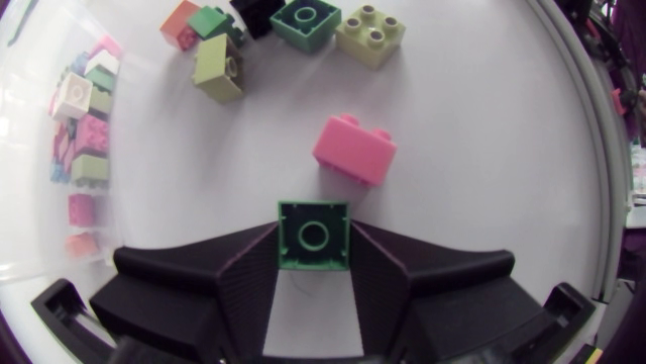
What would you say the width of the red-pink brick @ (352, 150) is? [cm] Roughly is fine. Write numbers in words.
two centimetres

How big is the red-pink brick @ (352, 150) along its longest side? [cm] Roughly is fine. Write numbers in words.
three centimetres

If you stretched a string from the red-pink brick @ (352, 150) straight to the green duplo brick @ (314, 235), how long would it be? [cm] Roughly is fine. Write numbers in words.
four centimetres

